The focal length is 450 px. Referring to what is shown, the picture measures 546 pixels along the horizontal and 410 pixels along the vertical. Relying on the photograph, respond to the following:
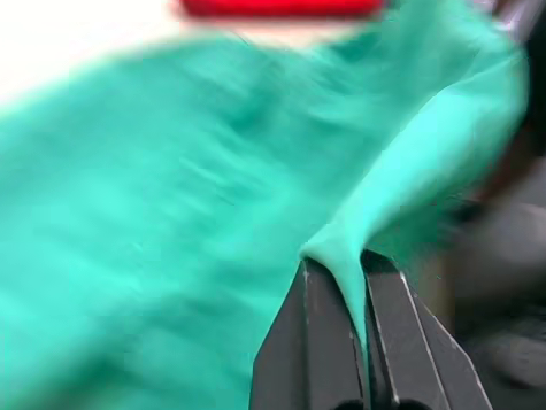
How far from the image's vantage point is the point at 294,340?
0.065 meters

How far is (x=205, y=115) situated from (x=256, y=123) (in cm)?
3.1

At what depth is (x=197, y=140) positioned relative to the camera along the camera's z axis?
0.249 meters

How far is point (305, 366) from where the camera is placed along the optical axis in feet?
0.200

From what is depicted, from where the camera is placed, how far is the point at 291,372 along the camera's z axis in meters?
0.061

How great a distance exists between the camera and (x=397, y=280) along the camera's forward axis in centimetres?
7.2

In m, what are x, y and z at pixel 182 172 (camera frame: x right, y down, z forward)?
(-0.045, -0.016, 0.229)

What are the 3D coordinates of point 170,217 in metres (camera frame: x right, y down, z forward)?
(-0.046, 0.006, 0.204)

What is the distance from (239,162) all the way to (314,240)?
165mm

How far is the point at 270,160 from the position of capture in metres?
0.243

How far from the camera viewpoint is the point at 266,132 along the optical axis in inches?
10.06

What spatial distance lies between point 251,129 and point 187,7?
0.236 metres

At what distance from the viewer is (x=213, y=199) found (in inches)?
8.57

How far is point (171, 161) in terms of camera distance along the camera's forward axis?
0.234 metres

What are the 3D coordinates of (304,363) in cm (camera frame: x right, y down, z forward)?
(0.4, 2.2, 6.2)
